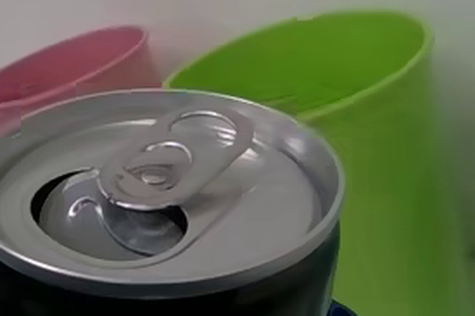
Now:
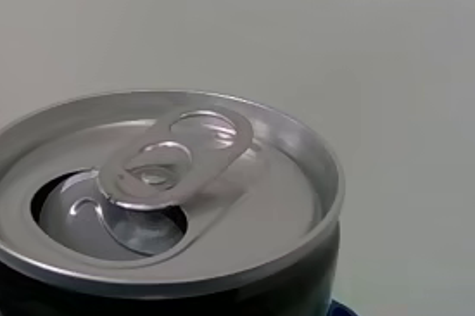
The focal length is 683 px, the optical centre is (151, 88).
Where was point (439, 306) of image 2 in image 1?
out of view
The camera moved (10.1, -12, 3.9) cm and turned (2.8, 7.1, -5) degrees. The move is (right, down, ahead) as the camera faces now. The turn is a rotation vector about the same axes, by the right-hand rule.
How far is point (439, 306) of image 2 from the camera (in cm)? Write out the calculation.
In image 1: out of view, so can't triangulate
Depth ≈ 34.9 cm
